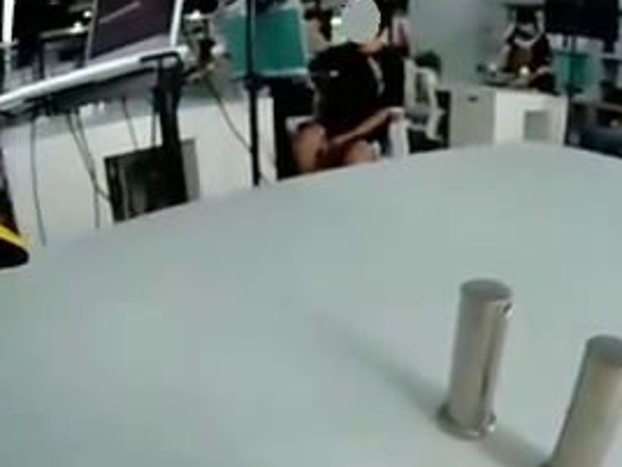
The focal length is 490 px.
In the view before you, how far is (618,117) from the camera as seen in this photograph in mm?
4033

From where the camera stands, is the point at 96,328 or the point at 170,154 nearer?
the point at 96,328

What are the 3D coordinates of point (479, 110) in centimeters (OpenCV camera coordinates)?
(115.5, -89.2, 324.7)

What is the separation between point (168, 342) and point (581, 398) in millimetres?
217

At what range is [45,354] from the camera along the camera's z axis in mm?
261

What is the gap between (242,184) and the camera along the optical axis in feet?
7.15

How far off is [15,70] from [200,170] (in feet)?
9.97

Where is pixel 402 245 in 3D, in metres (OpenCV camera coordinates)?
(0.075, 0.009, 0.397)

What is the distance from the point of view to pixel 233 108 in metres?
2.09

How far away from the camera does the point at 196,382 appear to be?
23.2cm

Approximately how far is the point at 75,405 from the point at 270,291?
0.15 metres

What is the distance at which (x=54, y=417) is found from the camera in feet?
0.68

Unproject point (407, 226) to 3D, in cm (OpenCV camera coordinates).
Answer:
(8.8, -0.7, 44.6)

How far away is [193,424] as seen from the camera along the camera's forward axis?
0.665 ft

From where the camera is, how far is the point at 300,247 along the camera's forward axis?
1.314 feet

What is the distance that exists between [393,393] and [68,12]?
516.2 cm

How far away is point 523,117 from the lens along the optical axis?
10.959 feet

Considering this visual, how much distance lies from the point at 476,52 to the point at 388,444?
593.6cm

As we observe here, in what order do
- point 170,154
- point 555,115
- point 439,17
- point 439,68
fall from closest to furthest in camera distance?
point 170,154 < point 555,115 < point 439,68 < point 439,17

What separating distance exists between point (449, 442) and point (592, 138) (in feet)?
13.65

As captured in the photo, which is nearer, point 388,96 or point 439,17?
point 388,96

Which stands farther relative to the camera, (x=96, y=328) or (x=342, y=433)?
(x=96, y=328)

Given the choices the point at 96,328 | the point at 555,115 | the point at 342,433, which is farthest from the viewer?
the point at 555,115
